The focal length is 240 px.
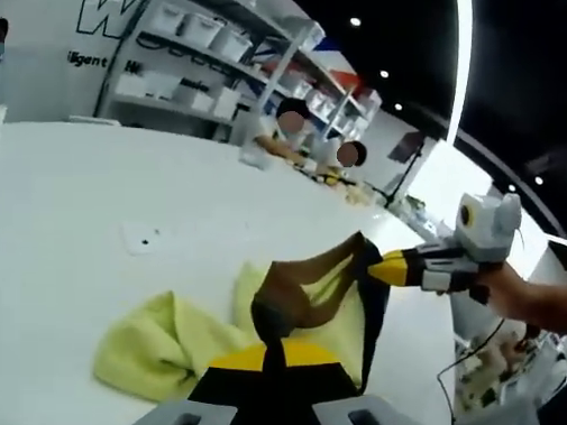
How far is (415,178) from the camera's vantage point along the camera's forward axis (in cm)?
503.3

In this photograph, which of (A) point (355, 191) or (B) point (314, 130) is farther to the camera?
(B) point (314, 130)

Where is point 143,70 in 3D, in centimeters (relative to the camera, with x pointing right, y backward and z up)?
(-117.8, -151.7, 126.2)

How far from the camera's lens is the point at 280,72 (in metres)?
2.176

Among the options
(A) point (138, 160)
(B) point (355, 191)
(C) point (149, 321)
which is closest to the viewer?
(C) point (149, 321)

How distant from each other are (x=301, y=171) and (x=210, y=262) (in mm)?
1045

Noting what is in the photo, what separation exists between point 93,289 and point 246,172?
67.8 centimetres

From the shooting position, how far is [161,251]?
0.305 m

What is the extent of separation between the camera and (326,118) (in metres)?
3.430

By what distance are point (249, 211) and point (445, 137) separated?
6.025 metres

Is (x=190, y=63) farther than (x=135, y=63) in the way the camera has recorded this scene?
Yes

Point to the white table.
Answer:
(47, 256)

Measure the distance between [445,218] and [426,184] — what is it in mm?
913

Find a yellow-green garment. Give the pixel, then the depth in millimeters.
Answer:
[165,345], 165 millimeters

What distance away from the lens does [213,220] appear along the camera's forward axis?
0.449 meters

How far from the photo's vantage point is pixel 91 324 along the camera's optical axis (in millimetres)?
159

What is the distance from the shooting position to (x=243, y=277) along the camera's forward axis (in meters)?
0.335

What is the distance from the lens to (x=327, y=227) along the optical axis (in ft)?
2.433

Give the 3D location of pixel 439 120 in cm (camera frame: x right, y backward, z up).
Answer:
(322.7, -390.9, 197.7)
